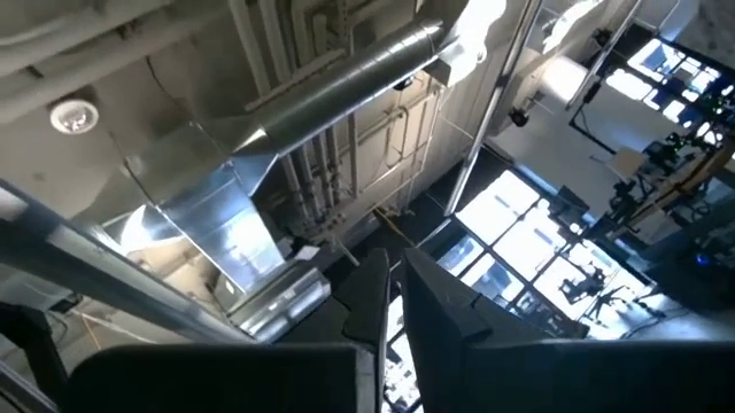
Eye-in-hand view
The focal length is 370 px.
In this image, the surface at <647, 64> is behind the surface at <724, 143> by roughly 5.0 ft.
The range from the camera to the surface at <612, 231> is 12.1 ft.
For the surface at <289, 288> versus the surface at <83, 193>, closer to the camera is the surface at <83, 193>.
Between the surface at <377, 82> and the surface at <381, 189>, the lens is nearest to the surface at <377, 82>.
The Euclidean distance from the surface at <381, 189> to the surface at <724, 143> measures 9.8 ft.
